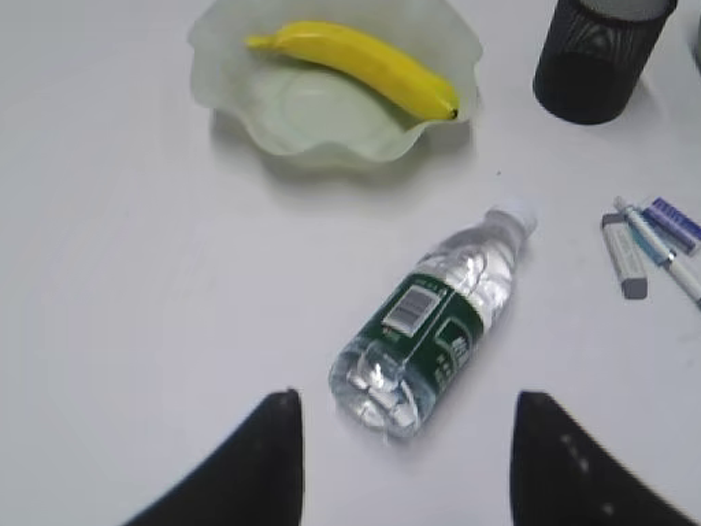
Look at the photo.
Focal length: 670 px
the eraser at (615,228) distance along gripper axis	352 millimeters
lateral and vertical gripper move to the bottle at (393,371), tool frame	3 millimeters to the left, then 106 millimeters down
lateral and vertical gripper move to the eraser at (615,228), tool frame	152 millimeters to the right, then 76 millimeters down
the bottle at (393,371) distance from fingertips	232 millimeters
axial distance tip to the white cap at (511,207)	320 millimeters
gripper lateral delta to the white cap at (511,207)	72 millimeters to the right
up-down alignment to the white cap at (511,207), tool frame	51 millimeters down
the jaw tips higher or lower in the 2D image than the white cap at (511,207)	lower
